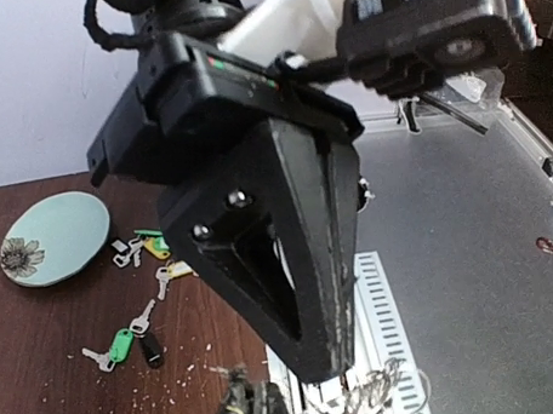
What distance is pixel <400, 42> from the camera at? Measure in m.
0.09 m
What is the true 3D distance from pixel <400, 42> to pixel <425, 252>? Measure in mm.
489 mm
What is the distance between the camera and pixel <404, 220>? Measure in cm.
58 cm
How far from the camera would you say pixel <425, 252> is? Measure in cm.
54 cm
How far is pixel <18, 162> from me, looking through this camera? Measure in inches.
30 in
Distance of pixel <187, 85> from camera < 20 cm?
yes
